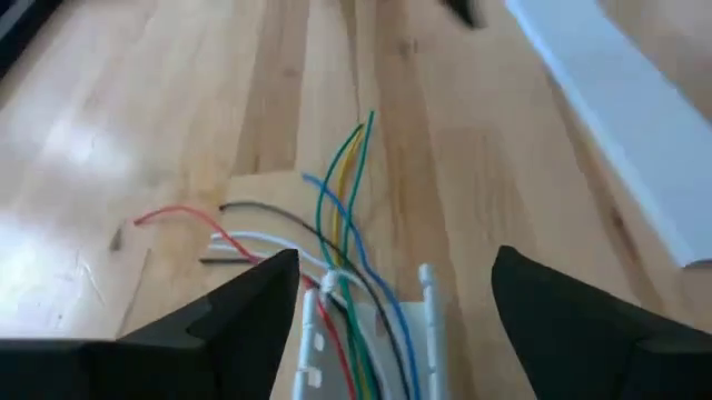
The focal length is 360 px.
Input: Say which is more distant from the camera: the spot at column 572, row 311 or the spot at column 70, row 56.
1. the spot at column 70, row 56
2. the spot at column 572, row 311
Output: 1
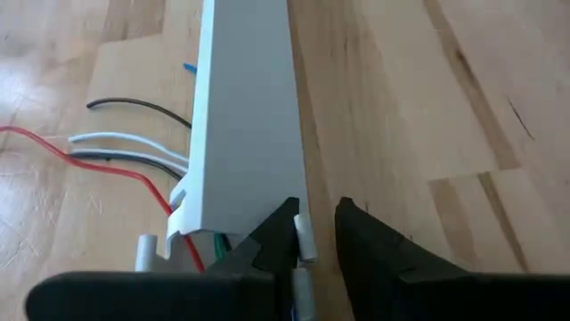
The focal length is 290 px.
Input: Say which is more distant from the camera: the spot at column 530, row 257 or the spot at column 186, row 83.
1. the spot at column 530, row 257
2. the spot at column 186, row 83
Output: 2
